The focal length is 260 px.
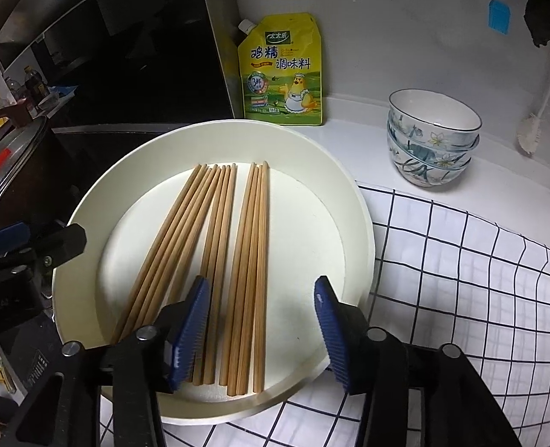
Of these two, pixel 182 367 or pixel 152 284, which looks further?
pixel 152 284

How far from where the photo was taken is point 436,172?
25.0cm

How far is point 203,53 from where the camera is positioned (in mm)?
290

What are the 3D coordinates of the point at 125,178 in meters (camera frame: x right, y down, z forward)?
(-0.176, -0.054, 0.270)

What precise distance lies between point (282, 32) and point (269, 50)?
0.113 ft

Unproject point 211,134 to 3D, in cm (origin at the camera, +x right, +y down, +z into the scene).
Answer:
(-7.3, -10.3, 28.5)

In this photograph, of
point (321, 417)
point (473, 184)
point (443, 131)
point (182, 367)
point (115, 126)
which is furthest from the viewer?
point (115, 126)

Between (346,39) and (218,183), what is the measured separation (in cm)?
26.7

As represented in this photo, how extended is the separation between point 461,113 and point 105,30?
0.542m

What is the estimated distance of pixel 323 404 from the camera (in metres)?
0.180

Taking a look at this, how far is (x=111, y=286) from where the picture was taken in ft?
0.761

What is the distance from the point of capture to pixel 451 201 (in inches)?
11.24

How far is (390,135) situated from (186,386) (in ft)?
1.088

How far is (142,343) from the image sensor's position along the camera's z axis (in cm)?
6.8

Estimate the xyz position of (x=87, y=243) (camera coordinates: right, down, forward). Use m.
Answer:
(-0.207, 0.022, 0.236)

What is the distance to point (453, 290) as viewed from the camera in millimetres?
222

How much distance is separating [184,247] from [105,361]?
195 mm

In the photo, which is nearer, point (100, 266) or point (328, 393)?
point (328, 393)

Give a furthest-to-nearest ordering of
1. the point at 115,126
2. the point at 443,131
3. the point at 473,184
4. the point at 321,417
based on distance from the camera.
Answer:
the point at 115,126, the point at 473,184, the point at 443,131, the point at 321,417

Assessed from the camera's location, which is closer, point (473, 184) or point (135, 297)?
point (135, 297)

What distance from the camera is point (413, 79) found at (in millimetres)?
295

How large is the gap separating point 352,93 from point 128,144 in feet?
1.326

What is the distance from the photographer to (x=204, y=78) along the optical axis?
324 millimetres
